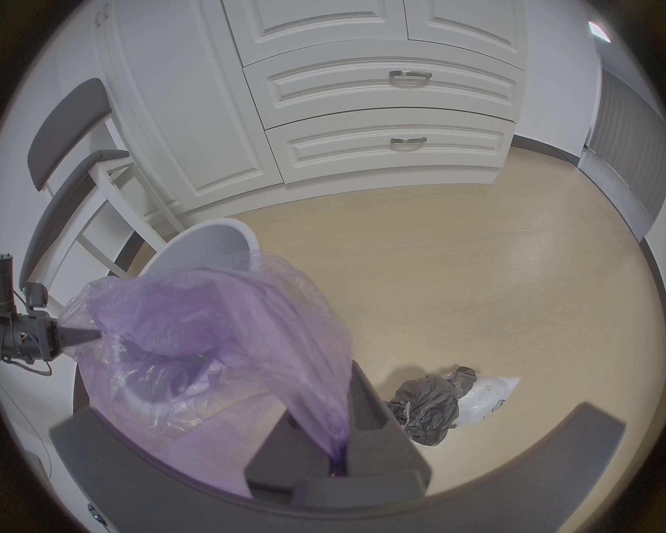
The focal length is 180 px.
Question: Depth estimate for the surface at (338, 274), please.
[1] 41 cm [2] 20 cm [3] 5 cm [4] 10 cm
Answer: [1] 41 cm

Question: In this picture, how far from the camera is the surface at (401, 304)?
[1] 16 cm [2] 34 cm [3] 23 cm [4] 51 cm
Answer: [2] 34 cm

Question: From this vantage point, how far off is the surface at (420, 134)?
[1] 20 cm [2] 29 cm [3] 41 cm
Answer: [3] 41 cm

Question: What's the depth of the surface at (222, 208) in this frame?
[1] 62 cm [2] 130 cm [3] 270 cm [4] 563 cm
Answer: [1] 62 cm

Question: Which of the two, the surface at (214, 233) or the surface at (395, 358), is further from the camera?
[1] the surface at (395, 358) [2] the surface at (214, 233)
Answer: [1] the surface at (395, 358)

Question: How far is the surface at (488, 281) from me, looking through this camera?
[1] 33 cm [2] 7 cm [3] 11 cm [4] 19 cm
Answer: [1] 33 cm

